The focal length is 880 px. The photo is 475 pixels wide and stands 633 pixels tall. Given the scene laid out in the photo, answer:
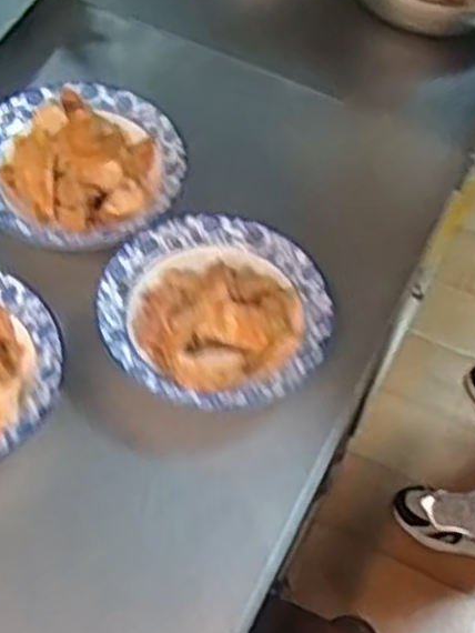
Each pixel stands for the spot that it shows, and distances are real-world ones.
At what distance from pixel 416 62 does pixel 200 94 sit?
0.826ft

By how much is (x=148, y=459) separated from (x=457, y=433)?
95.9 centimetres

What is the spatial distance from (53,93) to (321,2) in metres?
0.36

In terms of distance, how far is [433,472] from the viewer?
147.4 centimetres

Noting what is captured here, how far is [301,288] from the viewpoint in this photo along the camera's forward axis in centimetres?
68.0

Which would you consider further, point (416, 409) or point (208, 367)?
point (416, 409)

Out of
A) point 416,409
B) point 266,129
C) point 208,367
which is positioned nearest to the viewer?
point 208,367

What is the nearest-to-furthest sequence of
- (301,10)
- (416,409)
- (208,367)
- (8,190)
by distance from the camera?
(208,367), (8,190), (301,10), (416,409)

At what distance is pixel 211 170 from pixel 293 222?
0.310 ft

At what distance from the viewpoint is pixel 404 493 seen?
4.538 feet

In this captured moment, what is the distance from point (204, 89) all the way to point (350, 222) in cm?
18.6

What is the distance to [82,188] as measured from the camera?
70.9 cm

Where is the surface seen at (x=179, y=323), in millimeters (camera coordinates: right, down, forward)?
(-42, 6, 647)

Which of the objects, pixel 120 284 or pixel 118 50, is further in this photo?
pixel 118 50

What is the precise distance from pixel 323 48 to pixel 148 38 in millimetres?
219

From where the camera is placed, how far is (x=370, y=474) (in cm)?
140.7

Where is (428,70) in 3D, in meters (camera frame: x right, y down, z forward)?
(0.202, -0.256, 0.955)

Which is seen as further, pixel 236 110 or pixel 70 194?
pixel 236 110

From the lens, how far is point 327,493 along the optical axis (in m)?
1.39

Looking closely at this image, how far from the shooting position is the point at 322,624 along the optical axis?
4.179 feet

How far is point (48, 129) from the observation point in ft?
2.35

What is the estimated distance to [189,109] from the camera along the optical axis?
0.87m

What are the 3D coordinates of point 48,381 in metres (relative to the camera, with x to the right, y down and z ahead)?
(-0.133, 0.046, 0.619)
